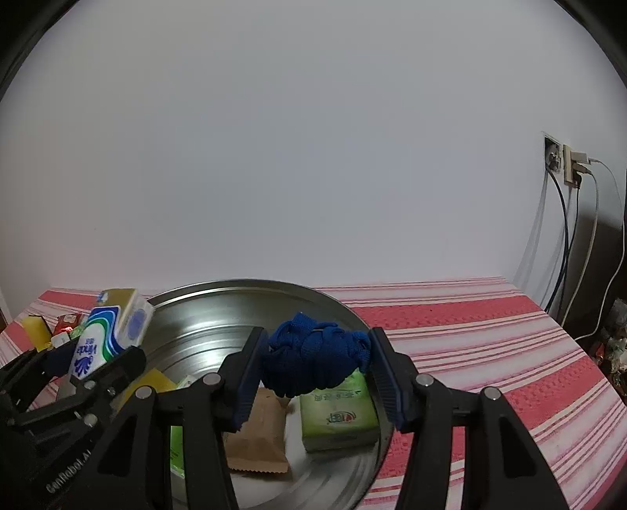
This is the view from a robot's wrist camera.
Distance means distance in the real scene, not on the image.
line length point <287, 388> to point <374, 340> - 0.046 m
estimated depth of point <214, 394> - 0.069 m
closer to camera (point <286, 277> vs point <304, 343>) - point <304, 343>
